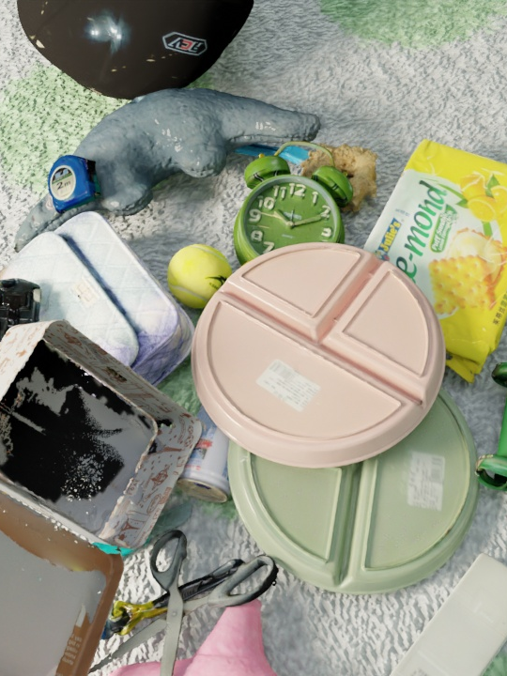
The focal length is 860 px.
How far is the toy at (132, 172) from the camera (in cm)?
93.4
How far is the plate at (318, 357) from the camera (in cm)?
76.8
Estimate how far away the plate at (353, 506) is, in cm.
75.9
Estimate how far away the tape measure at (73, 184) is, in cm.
88.0
